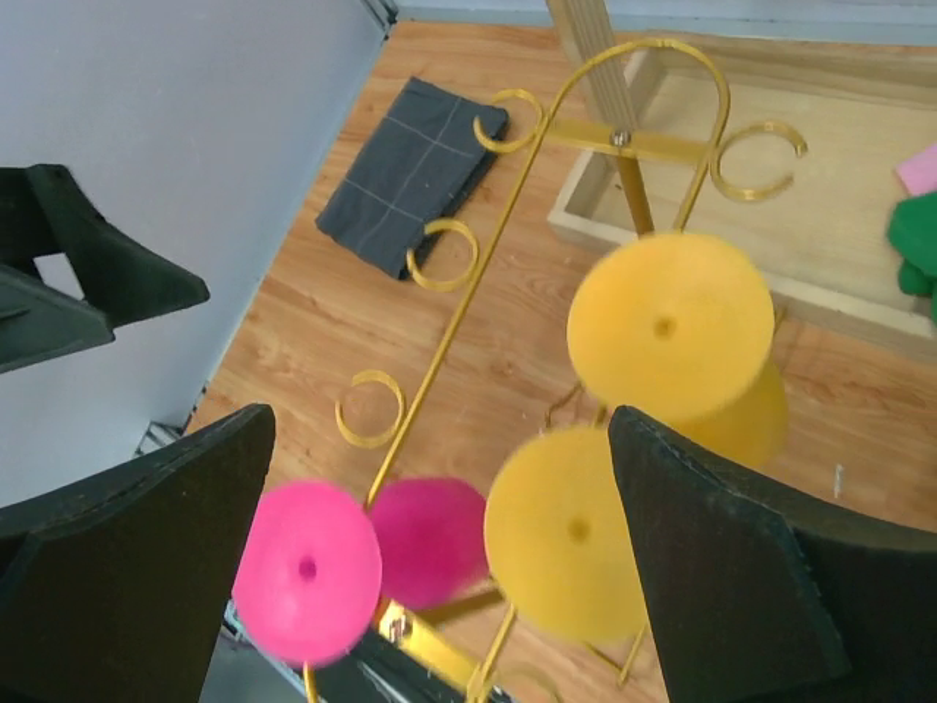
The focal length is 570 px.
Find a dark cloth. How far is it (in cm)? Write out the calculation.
Location: (420, 161)
Edges: (359, 257), (464, 100)
Size in the image = √((464 - 359)² + (257 - 100)²) = 189 px
Real size ≈ 23.5 cm
Depth = focal length · real size / size in the image = 570 · 23.5 / 189 = 70.9 cm
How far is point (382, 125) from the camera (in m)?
0.743
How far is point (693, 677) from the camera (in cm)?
9.9
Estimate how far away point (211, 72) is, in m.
0.726
